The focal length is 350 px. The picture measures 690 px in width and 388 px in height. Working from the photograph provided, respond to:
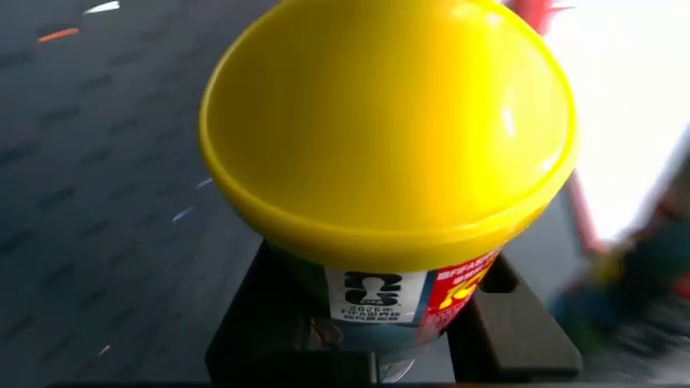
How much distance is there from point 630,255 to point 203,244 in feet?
0.914

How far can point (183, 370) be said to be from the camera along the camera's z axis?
0.276m

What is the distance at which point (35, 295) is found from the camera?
7.10 inches

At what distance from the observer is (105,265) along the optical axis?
0.704ft

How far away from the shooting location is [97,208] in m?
0.208

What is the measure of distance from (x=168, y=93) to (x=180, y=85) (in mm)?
13

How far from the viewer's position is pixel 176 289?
0.878ft

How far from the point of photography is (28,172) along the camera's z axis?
17.4 cm

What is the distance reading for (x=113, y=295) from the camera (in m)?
0.221

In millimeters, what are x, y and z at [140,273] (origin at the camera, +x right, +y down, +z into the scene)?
(-136, 51, 239)

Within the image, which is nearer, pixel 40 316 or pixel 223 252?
pixel 40 316

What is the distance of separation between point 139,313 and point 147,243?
0.047 metres

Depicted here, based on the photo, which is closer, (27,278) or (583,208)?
(27,278)

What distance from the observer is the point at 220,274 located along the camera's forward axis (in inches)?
12.21

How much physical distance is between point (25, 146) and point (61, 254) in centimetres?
6.0

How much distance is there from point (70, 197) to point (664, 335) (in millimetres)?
287

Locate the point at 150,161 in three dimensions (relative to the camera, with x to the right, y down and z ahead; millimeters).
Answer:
(-131, -26, 242)

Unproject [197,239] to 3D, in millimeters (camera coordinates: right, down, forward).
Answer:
(-117, 34, 287)

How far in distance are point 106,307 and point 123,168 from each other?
0.285ft

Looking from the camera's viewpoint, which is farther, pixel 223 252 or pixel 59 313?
pixel 223 252

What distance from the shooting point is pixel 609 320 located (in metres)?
0.157
